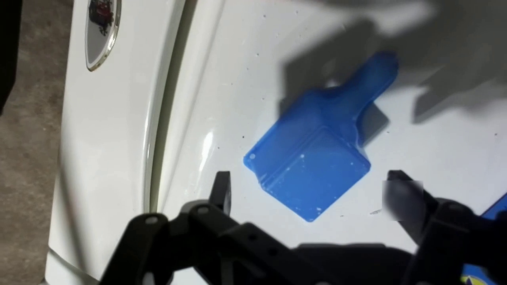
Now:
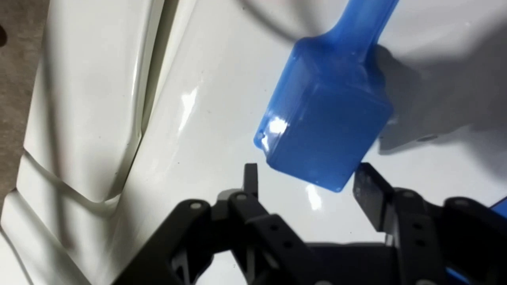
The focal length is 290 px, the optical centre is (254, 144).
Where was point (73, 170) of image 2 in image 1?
[96, 266]
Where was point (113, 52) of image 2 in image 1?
[120, 178]
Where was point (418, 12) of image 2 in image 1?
hidden
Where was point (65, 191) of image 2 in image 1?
[90, 281]
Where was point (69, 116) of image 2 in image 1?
[88, 224]
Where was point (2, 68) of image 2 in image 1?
out of view
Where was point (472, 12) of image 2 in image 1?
[387, 126]
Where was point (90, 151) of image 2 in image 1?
[109, 251]
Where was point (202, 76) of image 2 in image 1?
[194, 195]
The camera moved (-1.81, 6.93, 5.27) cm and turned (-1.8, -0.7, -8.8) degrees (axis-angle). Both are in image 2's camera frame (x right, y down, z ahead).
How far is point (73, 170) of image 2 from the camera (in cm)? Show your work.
Match in image 1: (96, 266)
Lens distortion: small
Corrected for the turn = (96, 266) rotated by (1.8, 0.7, 8.8) degrees = (87, 230)
Parallax in y = 230 - 170 = 60 px
Pixels from centre = 230 - 144 = 86 px
Depth = (focal length × move down - pixels from centre × move ahead) / parallax = (290 × 6.93 - 86 × 5.27) / 60 = (2009.7 - 453.22) / 60 = 1556.48 / 60 = 25.9 cm
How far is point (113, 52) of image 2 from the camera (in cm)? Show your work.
Match in image 1: (120, 178)
Lens distortion: small
Corrected for the turn = (120, 178) rotated by (1.8, 0.7, 8.8) degrees = (122, 148)
Parallax in y = 148 - 52 = 96 px
Pixels from centre = 148 - 144 = 4 px
Depth = (focal length × move down - pixels from centre × move ahead) / parallax = (290 × 6.93 - 4 × 5.27) / 96 = (2009.7 - 21.08) / 96 = 1988.62 / 96 = 20.7 cm
